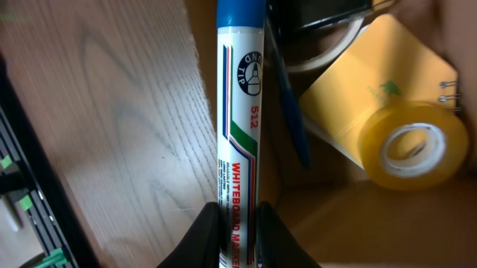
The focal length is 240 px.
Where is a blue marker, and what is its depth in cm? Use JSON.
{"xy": [241, 13], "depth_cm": 6.7}
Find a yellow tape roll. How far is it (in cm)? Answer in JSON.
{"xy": [416, 171], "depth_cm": 15.4}
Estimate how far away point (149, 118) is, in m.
0.257
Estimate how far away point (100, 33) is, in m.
0.263
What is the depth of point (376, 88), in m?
0.159
